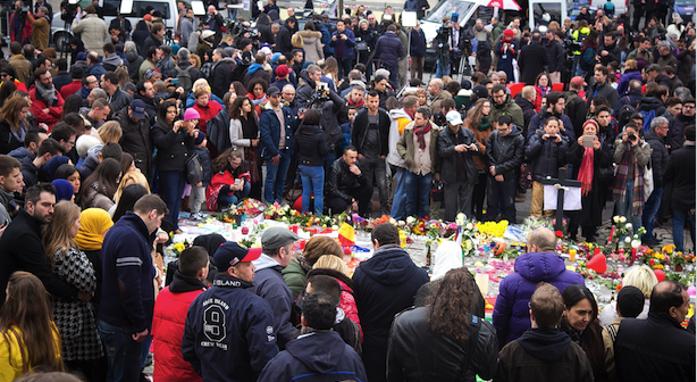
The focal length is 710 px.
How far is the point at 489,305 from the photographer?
6680 millimetres

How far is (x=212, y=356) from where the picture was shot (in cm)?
419

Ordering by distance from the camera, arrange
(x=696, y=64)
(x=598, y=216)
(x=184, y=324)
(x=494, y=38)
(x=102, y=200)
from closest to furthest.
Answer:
(x=184, y=324)
(x=102, y=200)
(x=598, y=216)
(x=696, y=64)
(x=494, y=38)

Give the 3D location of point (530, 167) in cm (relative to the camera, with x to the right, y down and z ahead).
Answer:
(246, -31, 956)

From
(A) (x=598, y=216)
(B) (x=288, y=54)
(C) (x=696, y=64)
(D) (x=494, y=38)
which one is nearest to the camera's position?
(A) (x=598, y=216)

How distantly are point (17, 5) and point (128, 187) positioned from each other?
15178 millimetres

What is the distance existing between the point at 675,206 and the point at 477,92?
134 inches

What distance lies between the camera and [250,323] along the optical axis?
13.4ft

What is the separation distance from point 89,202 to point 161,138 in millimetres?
2190

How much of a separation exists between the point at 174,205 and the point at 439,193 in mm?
3597

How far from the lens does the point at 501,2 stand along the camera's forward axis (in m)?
20.8

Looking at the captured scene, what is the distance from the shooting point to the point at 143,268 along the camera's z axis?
5.10m

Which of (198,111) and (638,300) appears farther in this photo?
(198,111)

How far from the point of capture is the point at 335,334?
12.4 feet

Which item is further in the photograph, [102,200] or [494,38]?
[494,38]

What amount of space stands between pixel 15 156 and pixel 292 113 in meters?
4.21

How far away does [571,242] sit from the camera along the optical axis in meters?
8.81

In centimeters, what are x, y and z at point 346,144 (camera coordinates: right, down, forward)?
(-3, -70, 1075)

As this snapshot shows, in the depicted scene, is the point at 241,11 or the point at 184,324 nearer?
the point at 184,324

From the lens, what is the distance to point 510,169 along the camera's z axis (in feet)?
31.3

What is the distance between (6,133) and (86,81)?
2.63 meters

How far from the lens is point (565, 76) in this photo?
17.1m

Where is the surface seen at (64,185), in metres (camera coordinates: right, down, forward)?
(-2.43, -0.04, 6.06)
